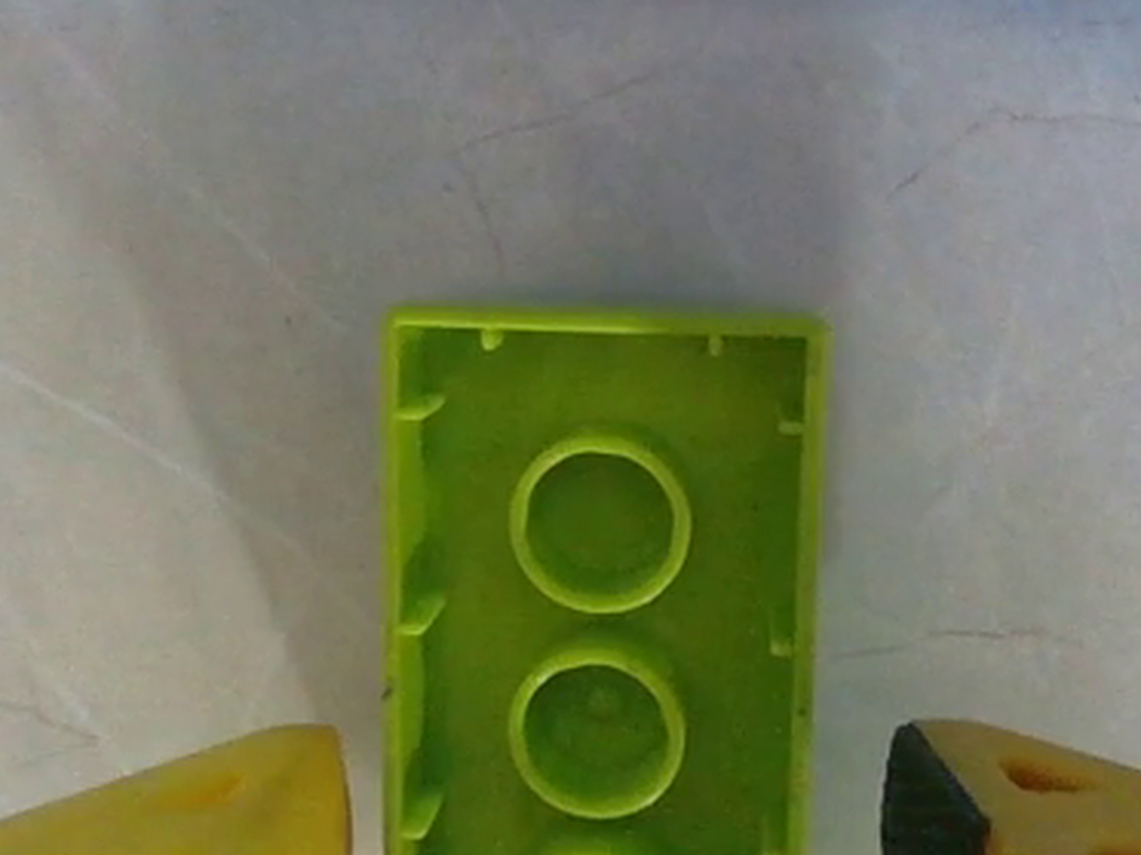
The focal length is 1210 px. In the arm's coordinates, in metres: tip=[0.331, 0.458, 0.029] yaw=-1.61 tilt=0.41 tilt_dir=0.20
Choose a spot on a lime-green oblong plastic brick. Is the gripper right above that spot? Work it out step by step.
Lime-green oblong plastic brick: at (602, 470)
Going straight down, the gripper lands at: (618, 789)
Offset right in the picture ≈ -0.001 m
Offset up in the picture ≈ 0.025 m
Picture right, in the arm's axes = (cos(yaw), sin(yaw)) = (cos(-1.61), sin(-1.61)) = (-0.039, -0.999)
Picture up, in the arm's axes = (-sin(yaw), cos(yaw)) = (0.999, -0.039)
Move = offset right × picture right + offset up × picture up = -0.001 × (-0.039, -0.999) + 0.025 × (0.999, -0.039) = (0.025, 0.000) m
Target = tip + move = (0.331, 0.458) + (0.025, 0.000) = (0.356, 0.458) m
Distance to move = √(0.025² + 0.000²) = 0.025 m
Lined up (within 0.02 m)? 0.025 ≥ 0.02, so no
